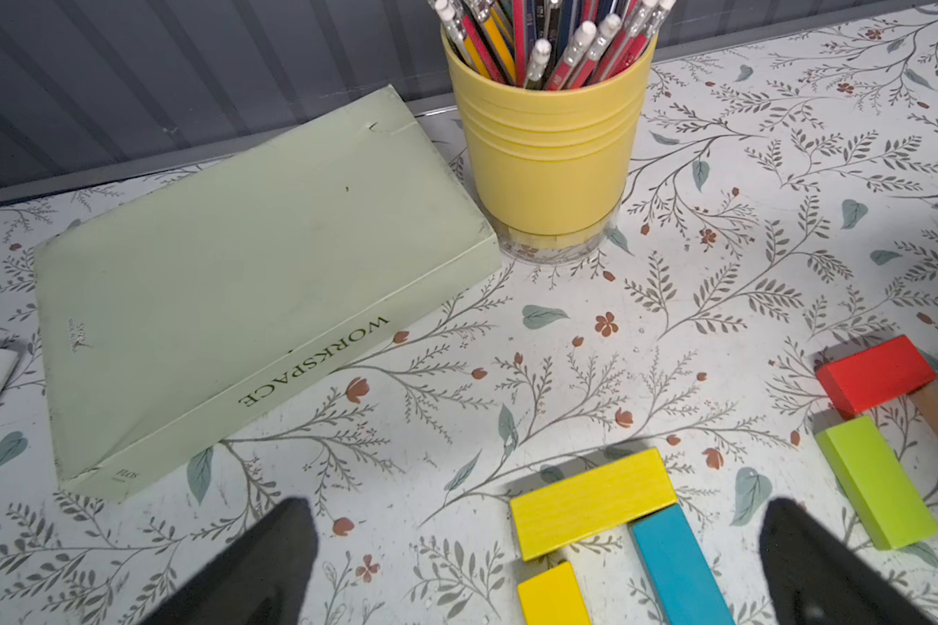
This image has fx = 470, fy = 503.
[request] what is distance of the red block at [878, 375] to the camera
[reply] Around 0.290 m.
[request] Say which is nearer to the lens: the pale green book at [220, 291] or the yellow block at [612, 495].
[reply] The yellow block.
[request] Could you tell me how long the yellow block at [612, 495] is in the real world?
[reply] Around 0.089 m.
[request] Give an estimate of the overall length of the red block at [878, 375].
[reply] Around 0.065 m.
